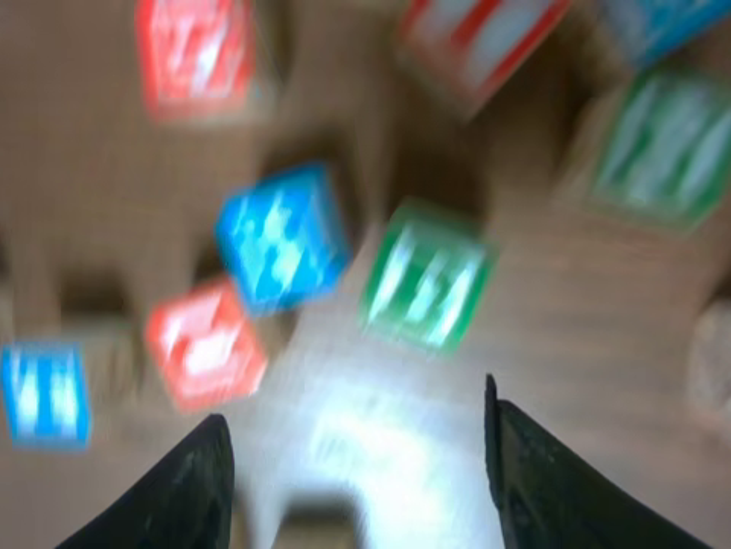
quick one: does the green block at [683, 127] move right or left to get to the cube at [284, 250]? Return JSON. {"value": "left"}
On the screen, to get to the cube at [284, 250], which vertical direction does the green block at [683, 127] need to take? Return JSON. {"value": "down"}
